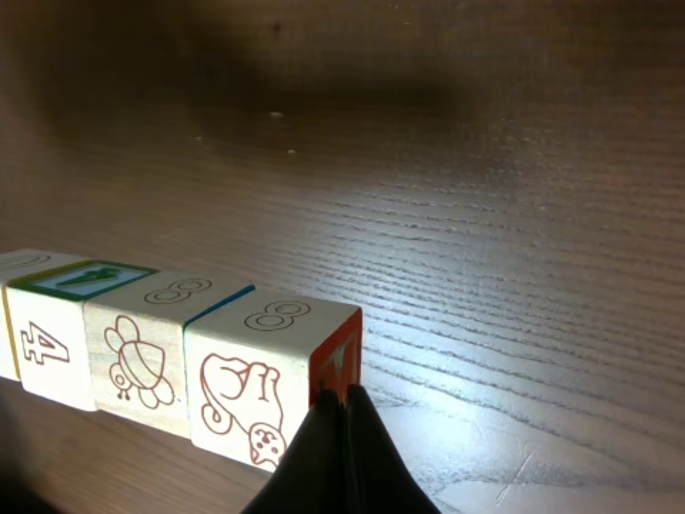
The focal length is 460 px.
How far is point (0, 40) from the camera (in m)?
0.250
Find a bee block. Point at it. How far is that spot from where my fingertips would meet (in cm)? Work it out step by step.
Where the fingertips would meet: at (328, 425), depth ≈ 9.5 cm
Bee block: at (136, 319), depth ≈ 10.7 cm
Ahead = object depth − fingertip depth = 10.7 − 9.5 = 1.2 cm
Right of the fingertips ≈ -4.5 cm
Down from the fingertips ≈ -2.0 cm
Total distance = √(ahead² + right² + down²) = √(1.2² + (-4.5)² + (-2.0)²) = 5.1 cm
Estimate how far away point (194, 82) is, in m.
0.212
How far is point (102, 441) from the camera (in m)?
0.314
